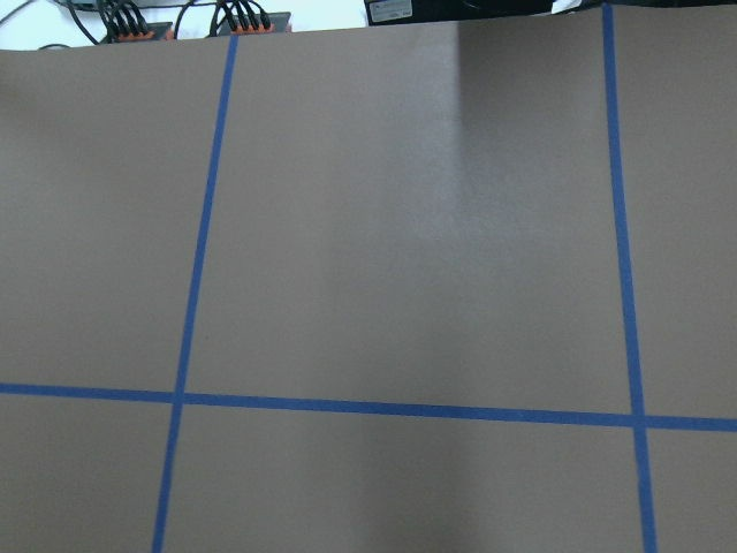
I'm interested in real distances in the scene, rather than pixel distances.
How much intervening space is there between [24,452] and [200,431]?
178mm

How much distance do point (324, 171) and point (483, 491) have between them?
335 mm

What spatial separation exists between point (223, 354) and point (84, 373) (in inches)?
5.66

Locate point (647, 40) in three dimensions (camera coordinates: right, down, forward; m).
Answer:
(0.280, -0.235, 0.532)

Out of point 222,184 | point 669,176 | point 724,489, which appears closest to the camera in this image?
point 724,489

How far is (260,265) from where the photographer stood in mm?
526

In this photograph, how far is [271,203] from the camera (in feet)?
1.786

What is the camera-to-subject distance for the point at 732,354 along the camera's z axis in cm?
43.7

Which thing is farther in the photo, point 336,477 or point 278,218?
point 278,218

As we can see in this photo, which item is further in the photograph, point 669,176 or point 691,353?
point 669,176

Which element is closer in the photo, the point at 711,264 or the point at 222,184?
the point at 711,264

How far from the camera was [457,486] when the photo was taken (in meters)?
0.440

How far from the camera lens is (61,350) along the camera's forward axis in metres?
0.532

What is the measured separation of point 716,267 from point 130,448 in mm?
549

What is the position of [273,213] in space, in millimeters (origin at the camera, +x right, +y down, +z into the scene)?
(-97, -62, 541)

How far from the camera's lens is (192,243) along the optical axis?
54.4 cm

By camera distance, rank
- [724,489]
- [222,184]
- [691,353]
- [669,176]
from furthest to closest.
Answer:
[222,184] → [669,176] → [691,353] → [724,489]

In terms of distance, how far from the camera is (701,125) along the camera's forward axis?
19.63 inches

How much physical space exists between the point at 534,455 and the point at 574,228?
205mm

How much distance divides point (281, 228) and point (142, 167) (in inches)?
7.14

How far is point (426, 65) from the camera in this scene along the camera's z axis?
564 millimetres

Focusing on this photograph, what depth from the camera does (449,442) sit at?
451 millimetres

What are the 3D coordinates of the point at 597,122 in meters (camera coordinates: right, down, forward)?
(0.222, -0.148, 0.516)
